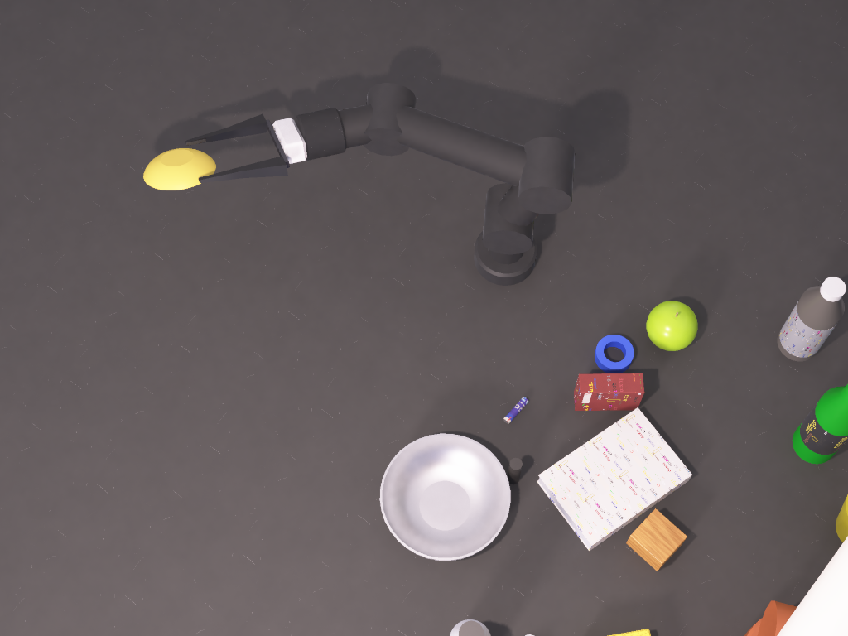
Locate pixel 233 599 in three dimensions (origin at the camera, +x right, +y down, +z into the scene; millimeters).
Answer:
(-251, 372, 1638)

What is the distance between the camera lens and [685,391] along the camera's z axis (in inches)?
69.16

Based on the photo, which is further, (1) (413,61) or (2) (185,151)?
(1) (413,61)

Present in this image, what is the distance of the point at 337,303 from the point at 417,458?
10.77 inches

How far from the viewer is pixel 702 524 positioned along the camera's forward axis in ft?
5.497

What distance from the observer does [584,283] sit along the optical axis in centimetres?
182.9

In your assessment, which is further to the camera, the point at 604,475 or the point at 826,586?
the point at 604,475

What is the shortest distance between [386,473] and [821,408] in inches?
22.56

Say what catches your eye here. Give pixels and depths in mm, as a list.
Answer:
- battery (516,410): 1736 mm

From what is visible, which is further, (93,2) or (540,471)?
(93,2)

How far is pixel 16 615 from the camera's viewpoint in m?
1.632

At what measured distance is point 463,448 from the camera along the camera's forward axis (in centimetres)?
169.3

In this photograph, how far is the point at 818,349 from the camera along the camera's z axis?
68.91 inches

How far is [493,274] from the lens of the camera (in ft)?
5.913

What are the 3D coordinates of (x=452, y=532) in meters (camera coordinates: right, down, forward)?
(0.038, 0.288, 1.670)

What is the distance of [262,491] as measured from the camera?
170.0 cm

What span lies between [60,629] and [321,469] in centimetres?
39.9

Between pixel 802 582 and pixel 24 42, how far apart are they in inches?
57.21
